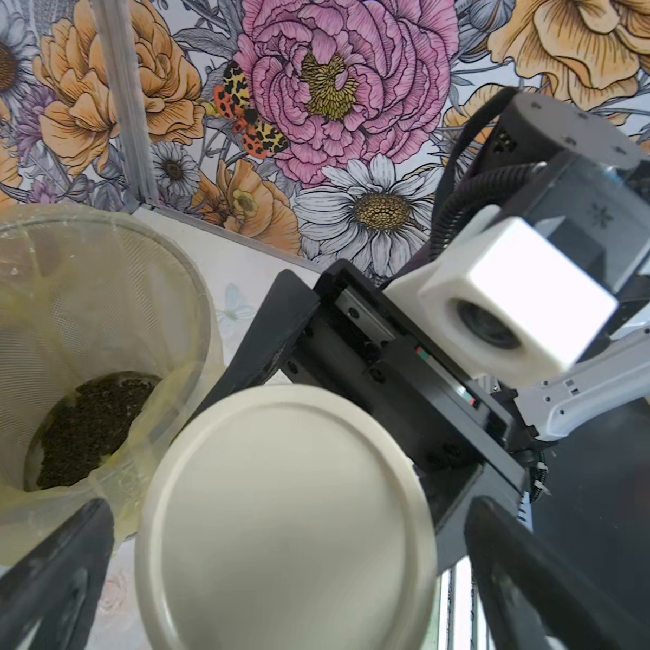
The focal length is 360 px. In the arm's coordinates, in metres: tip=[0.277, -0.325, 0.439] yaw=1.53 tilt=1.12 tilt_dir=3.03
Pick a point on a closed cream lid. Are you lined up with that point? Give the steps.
Closed cream lid: pixel (286, 518)
Going straight down, the gripper lands at: (294, 520)
Error right in the picture ≈ -0.002 m
Error up in the picture ≈ 0.000 m
Picture right, in the arm's axes = (cos(yaw), sin(yaw)) = (cos(1.53), sin(1.53)) = (0.041, 0.999)
Picture up, in the arm's axes = (-sin(yaw), cos(yaw)) = (-0.999, 0.041)
Move = error right · picture right + error up · picture up = -0.002 · (0.041, 0.999) + 0.000 · (-0.999, 0.041) = (0.000, -0.002) m
Goal = tip + move = (0.277, -0.325) + (0.000, -0.002) = (0.277, -0.327) m
Length of the move = √(0.000² + (-0.002)²) = 0.002 m
Lined up (within 0.02 m)? 0.002 < 0.02, so yes
